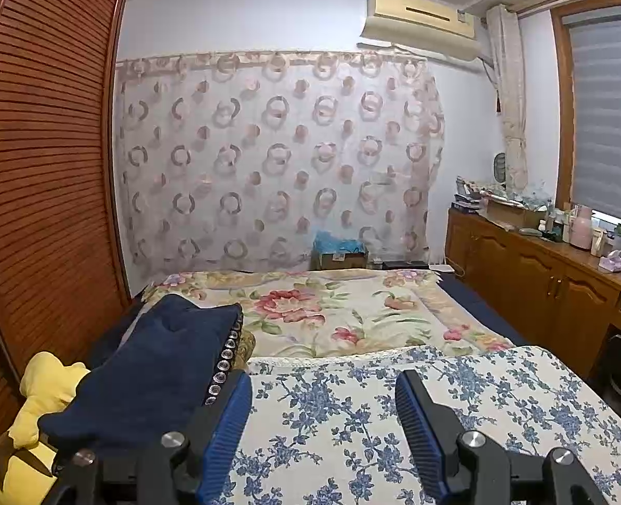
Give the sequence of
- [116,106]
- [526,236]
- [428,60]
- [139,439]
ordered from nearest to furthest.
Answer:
[139,439]
[526,236]
[116,106]
[428,60]

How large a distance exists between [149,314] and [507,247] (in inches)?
72.44

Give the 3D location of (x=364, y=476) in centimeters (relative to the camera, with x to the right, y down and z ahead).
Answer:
(5.1, 21.7, 25.3)

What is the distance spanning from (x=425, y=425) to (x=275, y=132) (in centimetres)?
208.4

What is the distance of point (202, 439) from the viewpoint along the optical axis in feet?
0.229

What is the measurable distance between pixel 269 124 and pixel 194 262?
105.3cm

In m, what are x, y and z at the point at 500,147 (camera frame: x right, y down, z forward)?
(1.511, -0.900, 2.171)

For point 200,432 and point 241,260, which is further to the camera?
point 241,260

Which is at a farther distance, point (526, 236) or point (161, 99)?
point (161, 99)

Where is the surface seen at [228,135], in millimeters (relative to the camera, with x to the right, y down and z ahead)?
(-528, -764, 1928)

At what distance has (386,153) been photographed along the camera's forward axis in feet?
6.798

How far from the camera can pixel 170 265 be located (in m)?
2.090

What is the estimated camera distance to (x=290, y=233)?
84.96 inches

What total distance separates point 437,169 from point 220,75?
1.629m

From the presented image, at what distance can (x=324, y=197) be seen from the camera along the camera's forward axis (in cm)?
213.1

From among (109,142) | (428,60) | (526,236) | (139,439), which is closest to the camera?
(139,439)

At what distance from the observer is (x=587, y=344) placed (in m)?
0.993

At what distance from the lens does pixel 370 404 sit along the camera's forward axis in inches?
14.13

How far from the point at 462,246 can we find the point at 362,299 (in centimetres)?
123.9

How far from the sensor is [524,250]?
147.9cm

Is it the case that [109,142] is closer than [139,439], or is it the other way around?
[139,439]

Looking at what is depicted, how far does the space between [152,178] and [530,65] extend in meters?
2.730

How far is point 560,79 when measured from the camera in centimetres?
135.6
